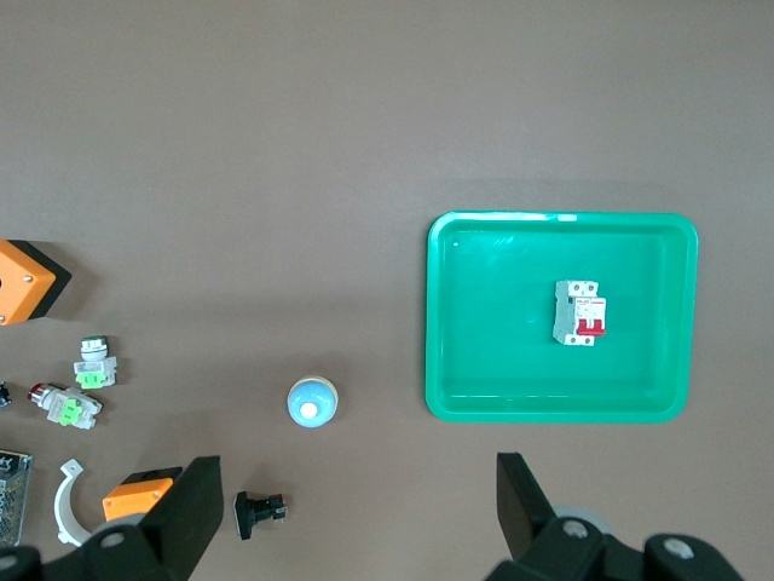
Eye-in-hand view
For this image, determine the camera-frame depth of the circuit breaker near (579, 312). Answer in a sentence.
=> That's 0.540 m.
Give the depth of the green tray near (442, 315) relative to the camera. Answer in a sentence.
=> The green tray near (442, 315) sits about 0.586 m away.
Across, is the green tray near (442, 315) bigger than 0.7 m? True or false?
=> False
